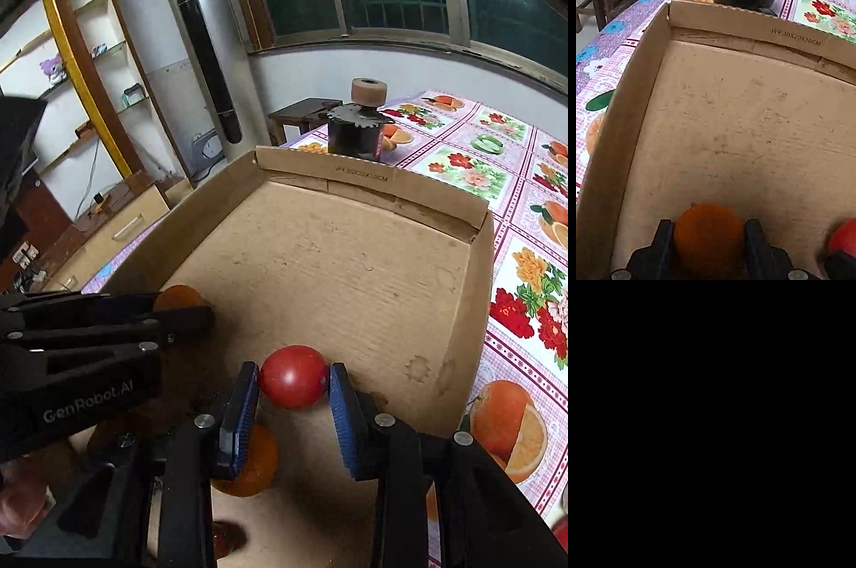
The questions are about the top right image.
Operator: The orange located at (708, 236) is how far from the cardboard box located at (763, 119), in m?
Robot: 0.095m
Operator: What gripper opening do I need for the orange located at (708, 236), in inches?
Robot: 1.2in
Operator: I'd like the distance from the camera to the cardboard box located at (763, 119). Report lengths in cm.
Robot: 17.0cm
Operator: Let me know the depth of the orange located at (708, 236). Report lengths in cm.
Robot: 10.5cm
